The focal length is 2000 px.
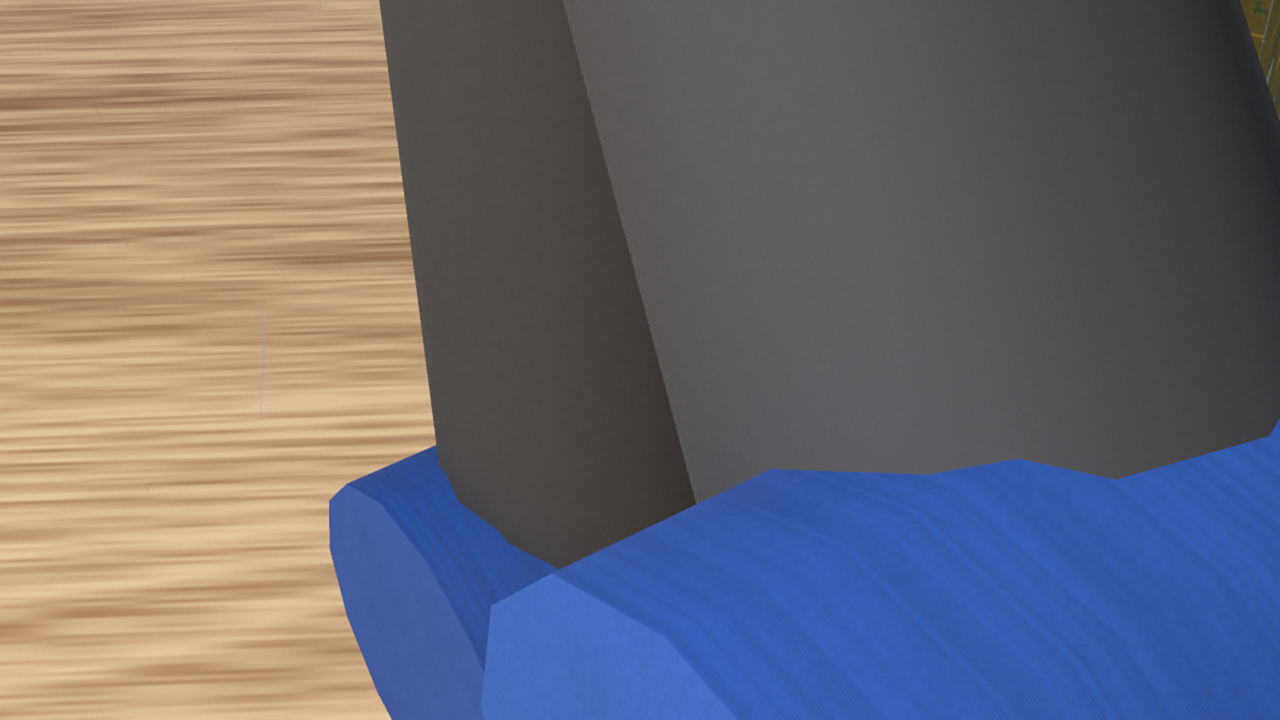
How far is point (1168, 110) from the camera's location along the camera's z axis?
19.4 centimetres

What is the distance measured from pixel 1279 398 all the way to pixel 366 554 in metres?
0.313

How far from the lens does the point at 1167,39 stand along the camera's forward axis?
0.649ft

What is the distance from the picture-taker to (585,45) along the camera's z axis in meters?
0.221

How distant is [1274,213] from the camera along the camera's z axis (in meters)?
0.200

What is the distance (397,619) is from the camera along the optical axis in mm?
472

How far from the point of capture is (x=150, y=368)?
0.727 meters

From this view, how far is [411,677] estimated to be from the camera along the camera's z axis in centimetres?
48.1

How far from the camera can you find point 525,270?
390mm

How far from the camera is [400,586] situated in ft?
1.506

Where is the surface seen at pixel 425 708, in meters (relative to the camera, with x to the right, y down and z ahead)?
(-0.052, 0.084, 0.480)

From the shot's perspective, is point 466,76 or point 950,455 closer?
point 950,455

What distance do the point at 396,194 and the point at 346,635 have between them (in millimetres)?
233

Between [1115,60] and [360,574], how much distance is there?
324 mm

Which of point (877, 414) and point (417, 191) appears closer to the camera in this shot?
point (877, 414)

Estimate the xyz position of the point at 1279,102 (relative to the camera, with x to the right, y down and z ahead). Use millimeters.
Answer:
(259, -104, 810)

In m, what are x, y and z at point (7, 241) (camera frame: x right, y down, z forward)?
(-0.248, -0.047, 0.784)

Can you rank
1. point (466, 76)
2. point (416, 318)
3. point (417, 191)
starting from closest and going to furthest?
1. point (466, 76)
2. point (417, 191)
3. point (416, 318)

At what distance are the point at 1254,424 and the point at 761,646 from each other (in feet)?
0.178

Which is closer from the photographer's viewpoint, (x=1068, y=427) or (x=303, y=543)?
(x=1068, y=427)

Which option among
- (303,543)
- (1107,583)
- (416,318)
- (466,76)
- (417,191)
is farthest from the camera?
(416,318)
